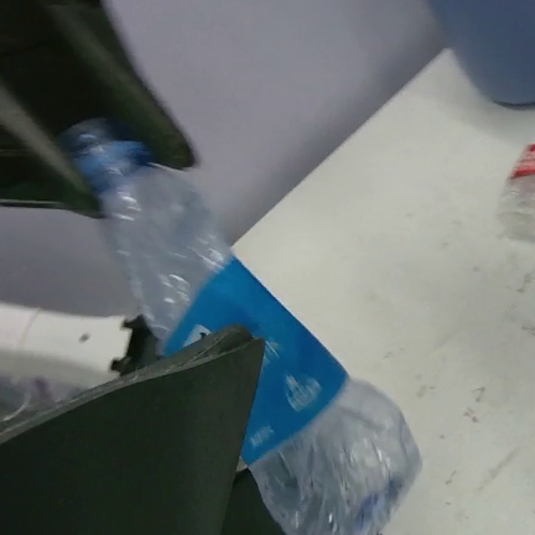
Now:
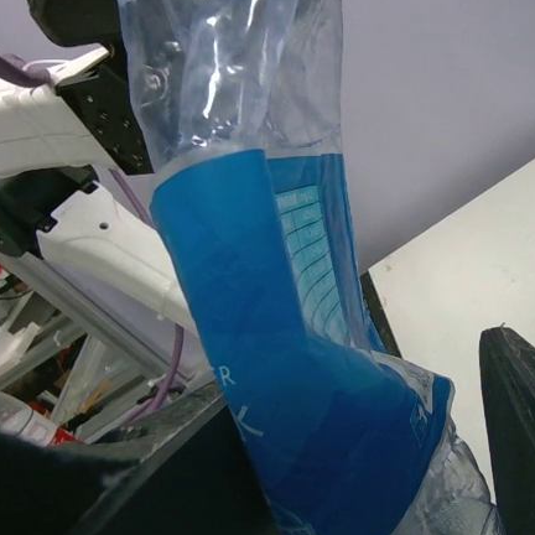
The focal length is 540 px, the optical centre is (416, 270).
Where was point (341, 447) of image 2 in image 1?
moved
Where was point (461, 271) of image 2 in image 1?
[299, 255]
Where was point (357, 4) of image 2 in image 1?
[147, 15]
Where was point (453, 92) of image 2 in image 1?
[261, 87]
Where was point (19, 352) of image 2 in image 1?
out of view
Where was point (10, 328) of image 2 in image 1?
out of view
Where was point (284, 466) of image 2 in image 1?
on the gripper
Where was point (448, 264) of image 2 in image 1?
[287, 249]
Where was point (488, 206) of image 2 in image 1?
[313, 189]
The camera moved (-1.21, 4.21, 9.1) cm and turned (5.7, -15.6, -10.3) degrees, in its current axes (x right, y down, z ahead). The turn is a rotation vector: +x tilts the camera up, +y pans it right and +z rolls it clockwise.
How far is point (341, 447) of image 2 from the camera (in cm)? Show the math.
Match in image 1: it moved, so can't triangulate
Estimated depth ≈ 8.3 cm
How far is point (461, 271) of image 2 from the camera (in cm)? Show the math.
Match in image 1: (299, 255)
Lens distortion: small
Without the rotation = (299, 255) rotated by (-5.7, 15.6, 10.3) degrees = (447, 301)
Shift in y = 301 - 271 = 30 px
Pixels from centre = 301 - 270 = 31 px
Depth = (focal length * move down - pixels from centre * move ahead) / shift = (540 * 4.21 - 31 * 9.1) / 30 = (2273.4 - 282.1) / 30 = 1991.3 / 30 = 66.4 cm
